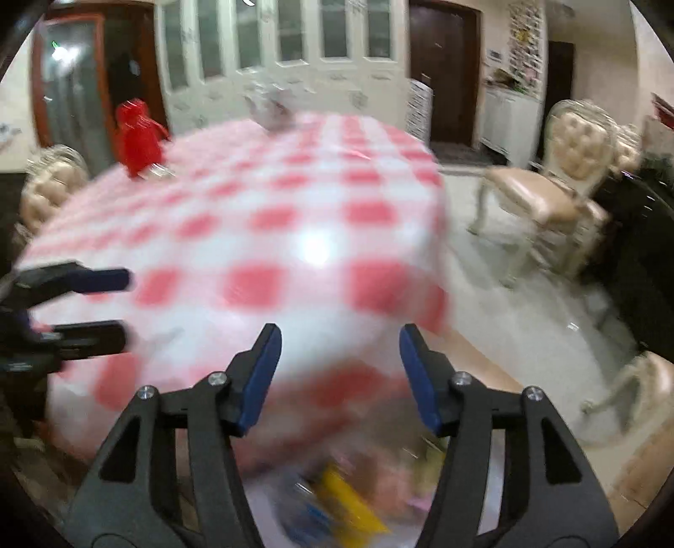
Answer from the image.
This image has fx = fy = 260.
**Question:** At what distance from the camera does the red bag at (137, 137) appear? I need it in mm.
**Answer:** 491 mm

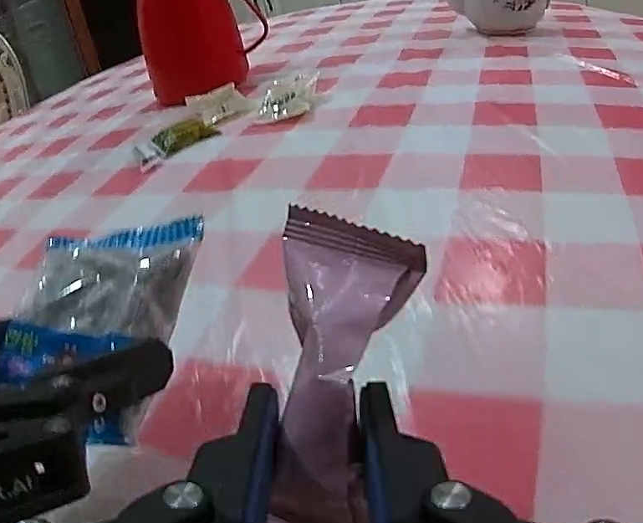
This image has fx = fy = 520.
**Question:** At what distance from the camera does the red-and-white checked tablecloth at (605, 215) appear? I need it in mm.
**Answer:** 276 mm

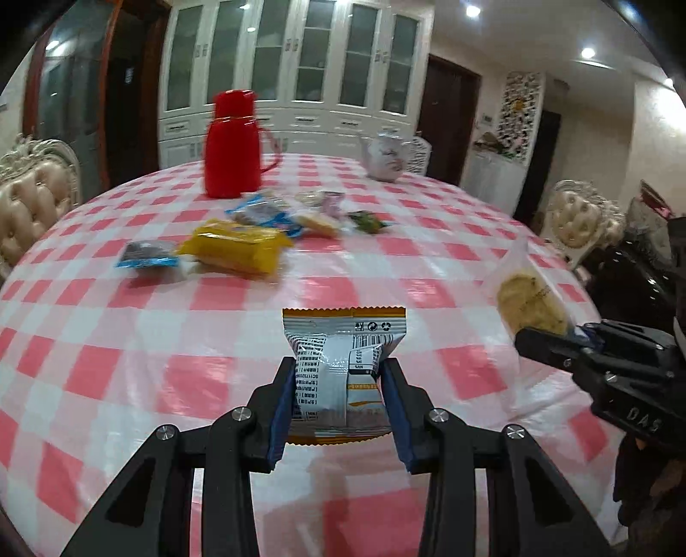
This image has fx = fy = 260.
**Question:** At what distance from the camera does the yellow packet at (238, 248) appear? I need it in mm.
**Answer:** 261 mm

